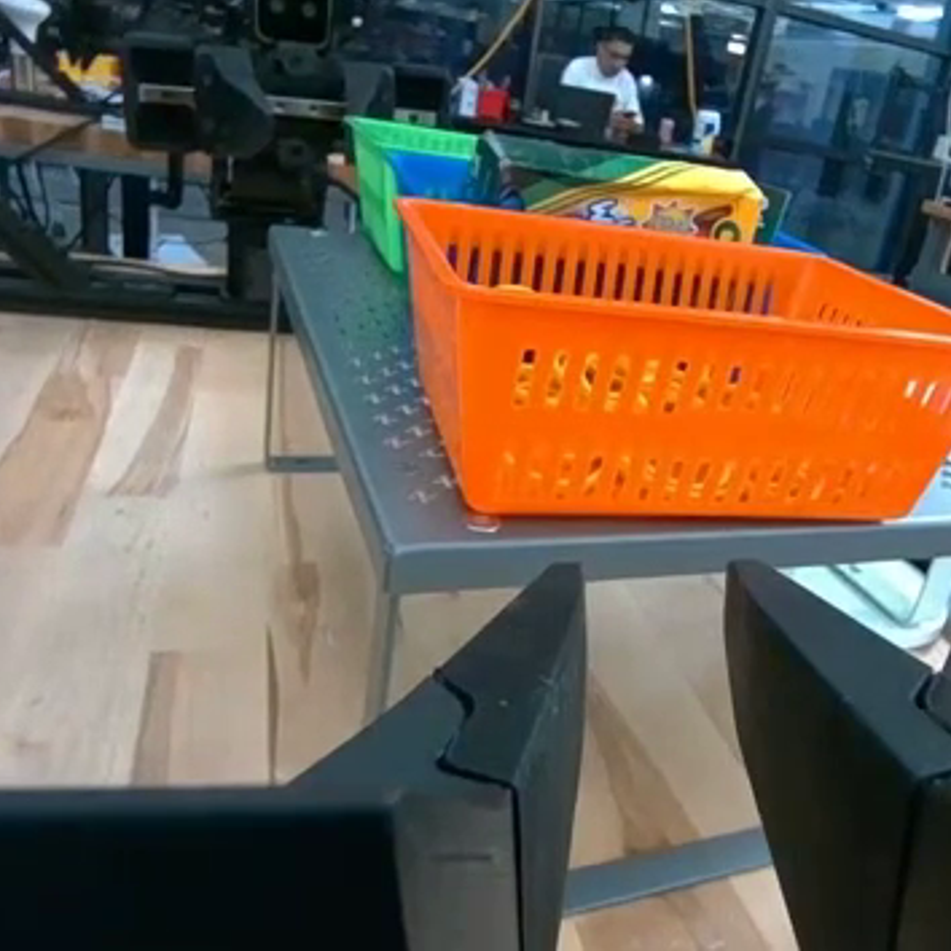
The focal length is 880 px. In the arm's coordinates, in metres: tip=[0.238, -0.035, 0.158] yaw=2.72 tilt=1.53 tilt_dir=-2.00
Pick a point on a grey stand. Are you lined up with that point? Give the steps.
Grey stand: pixel (444, 549)
Where the gripper would land if lowered straight down: below the image
Offset right in the image ≈ -0.038 m
Offset up in the image ≈ 0.078 m
Image right, in the arm's axes = (cos(yaw), sin(yaw)) = (cos(2.72), sin(2.72)) = (-0.912, 0.409)
Image up, in the arm's axes = (-sin(yaw), cos(yaw)) = (-0.409, -0.912)
Move = offset right × image right + offset up × image up = -0.038 × (-0.912, 0.409) + 0.078 × (-0.409, -0.912) = (0.003, -0.087) m
New position = tip + move = (0.238, -0.035) + (0.003, -0.087) = (0.241, -0.122) m
Distance to move = √(0.003² + (-0.087)²) = 0.087 m
Lined up (within 0.02 m)? 0.087 ≥ 0.02, so no
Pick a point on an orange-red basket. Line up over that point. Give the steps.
Orange-red basket: pixel (670, 374)
Where the gripper would land if lowered straight down: below the image
Offset right in the image ≈ 0.007 m
Offset up in the image ≈ 0.104 m
Image right, in the arm's axes = (cos(yaw), sin(yaw)) = (cos(2.72), sin(2.72)) = (-0.912, 0.409)
Image up, in the arm's axes = (-sin(yaw), cos(yaw)) = (-0.409, -0.912)
Move = offset right × image right + offset up × image up = 0.007 × (-0.912, 0.409) + 0.104 × (-0.409, -0.912) = (-0.049, -0.092) m
New position = tip + move = (0.238, -0.035) + (-0.049, -0.092) = (0.189, -0.127) m
Distance to move = √((-0.049)² + (-0.092)²) = 0.104 m
Lined up before the move (within 0.02 m)? 0.104 ≥ 0.02, so no
